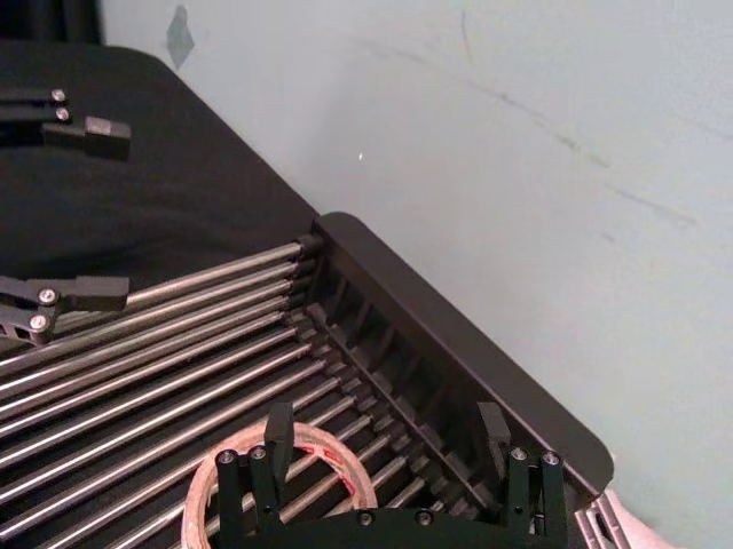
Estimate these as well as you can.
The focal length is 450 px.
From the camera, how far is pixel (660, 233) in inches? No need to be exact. I'd estimate 10 in.
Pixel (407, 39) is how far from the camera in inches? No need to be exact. The camera is 14 in from pixel (407, 39).
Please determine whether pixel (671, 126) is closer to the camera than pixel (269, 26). Yes
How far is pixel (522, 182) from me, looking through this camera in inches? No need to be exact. Maybe 12 in.
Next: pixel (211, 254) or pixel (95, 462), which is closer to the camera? Pixel (95, 462) is in front.
